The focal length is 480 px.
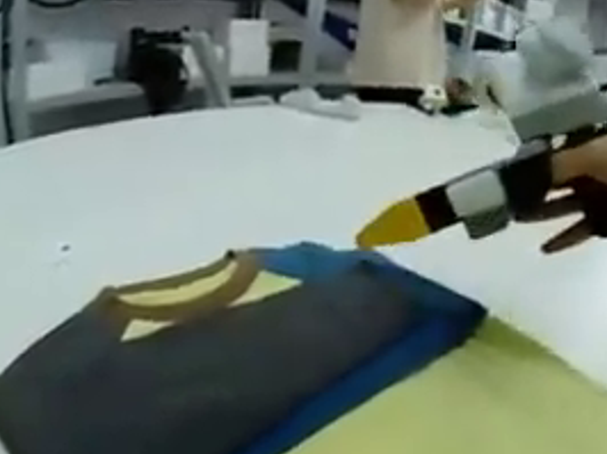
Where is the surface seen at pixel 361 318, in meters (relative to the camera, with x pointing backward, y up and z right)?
(-0.340, -0.065, 0.042)

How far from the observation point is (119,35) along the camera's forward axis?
245.7cm

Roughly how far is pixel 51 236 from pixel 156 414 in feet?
0.99

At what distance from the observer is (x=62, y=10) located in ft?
7.15

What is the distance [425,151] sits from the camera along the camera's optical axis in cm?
90.6

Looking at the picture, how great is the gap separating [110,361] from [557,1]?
19.815 ft

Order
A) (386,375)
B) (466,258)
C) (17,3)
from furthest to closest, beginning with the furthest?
1. (17,3)
2. (466,258)
3. (386,375)

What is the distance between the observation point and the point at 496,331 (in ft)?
1.11

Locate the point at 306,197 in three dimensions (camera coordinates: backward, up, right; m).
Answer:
(-0.589, 0.036, 0.004)

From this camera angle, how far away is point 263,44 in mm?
2494

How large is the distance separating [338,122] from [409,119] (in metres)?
0.26

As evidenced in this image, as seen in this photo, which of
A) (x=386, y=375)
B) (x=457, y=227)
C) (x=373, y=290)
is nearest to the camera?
(x=386, y=375)

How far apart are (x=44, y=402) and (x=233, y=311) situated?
14.8 centimetres

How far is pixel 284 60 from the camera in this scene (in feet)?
9.26

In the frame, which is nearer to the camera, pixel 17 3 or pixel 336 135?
pixel 336 135

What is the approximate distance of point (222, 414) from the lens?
0.24m

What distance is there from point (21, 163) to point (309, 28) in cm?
208.1

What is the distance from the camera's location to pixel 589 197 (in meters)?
0.29

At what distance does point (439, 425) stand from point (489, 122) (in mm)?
1430

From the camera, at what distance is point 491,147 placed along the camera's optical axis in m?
1.08

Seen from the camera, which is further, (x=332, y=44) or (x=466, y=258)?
(x=332, y=44)

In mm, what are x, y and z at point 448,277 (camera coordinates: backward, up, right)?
(-426, -43, 131)

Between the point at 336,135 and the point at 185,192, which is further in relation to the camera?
the point at 336,135
